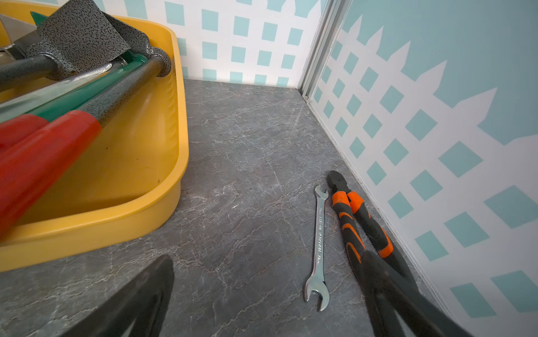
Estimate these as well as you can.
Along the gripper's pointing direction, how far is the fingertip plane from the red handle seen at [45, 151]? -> 4 centimetres
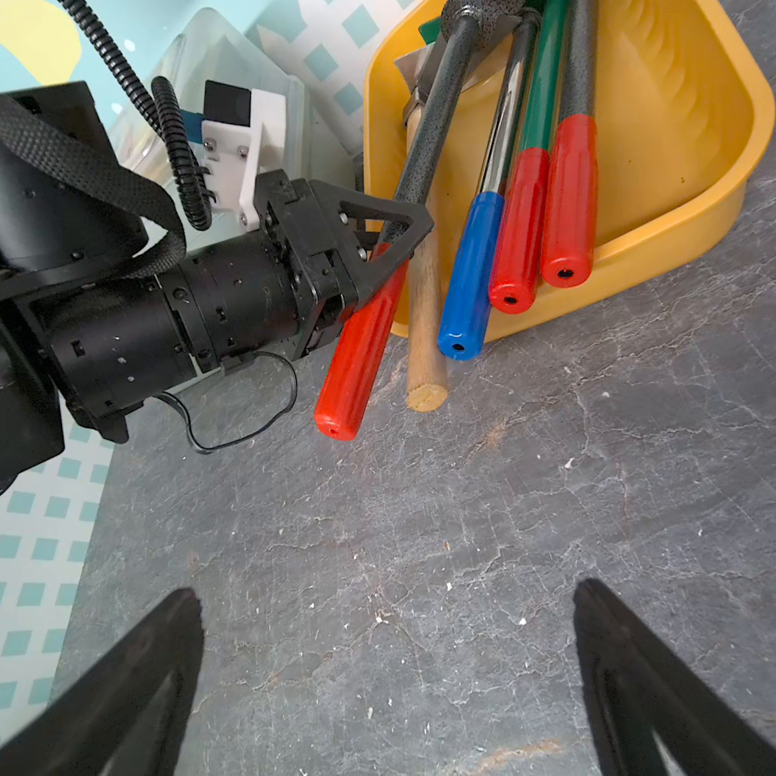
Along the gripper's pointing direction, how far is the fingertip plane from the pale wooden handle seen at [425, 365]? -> 16 centimetres
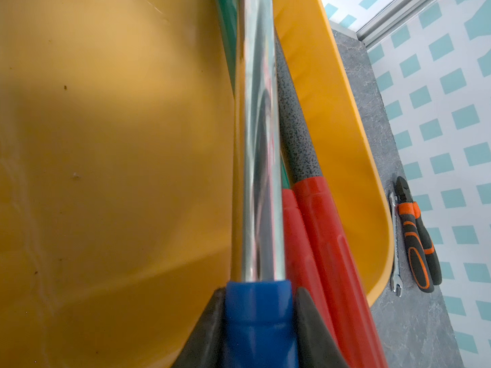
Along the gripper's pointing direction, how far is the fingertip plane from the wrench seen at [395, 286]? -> 14 centimetres
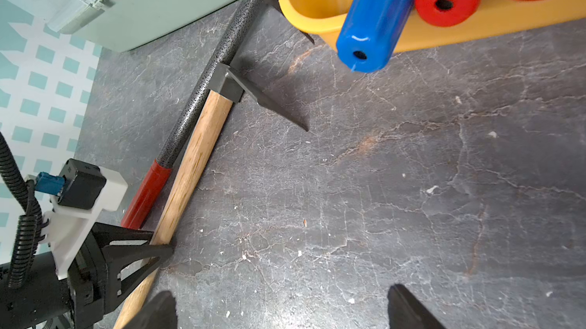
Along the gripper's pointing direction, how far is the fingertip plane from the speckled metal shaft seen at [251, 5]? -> 28 centimetres
